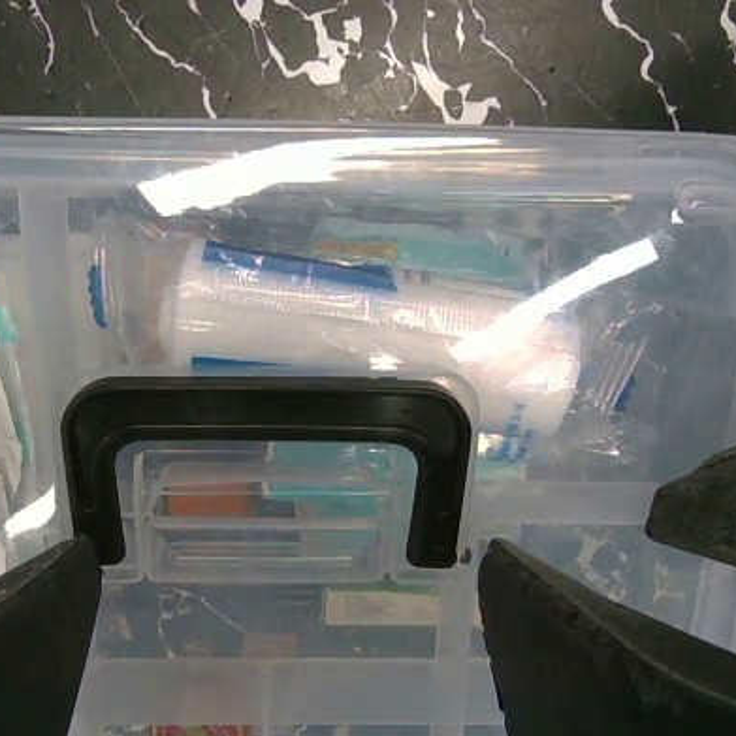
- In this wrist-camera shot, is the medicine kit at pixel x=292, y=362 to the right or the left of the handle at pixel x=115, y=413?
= right
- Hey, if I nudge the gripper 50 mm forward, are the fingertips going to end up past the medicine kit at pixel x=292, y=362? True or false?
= True
